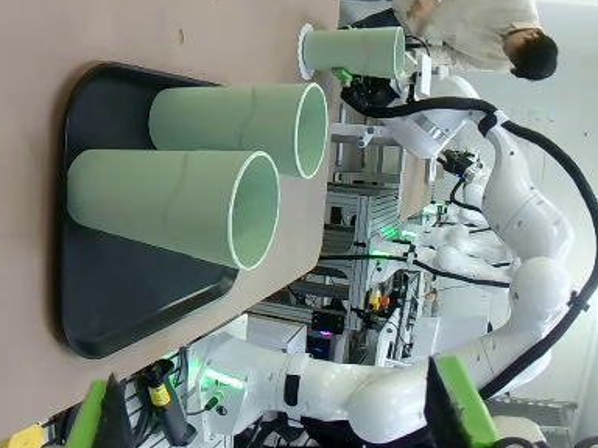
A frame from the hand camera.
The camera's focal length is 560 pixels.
### which one closer to camera, point (262, 30) or point (142, 287)?
Point (142, 287)

### Say whether point (393, 288) is located less than 300 in from the camera that shot this. Return a boolean.
True

### More than 80 in between the camera and point (399, 290)? Return a boolean.
True

### What distance is point (198, 363) from the camera at? Round it.
Approximately 38 in

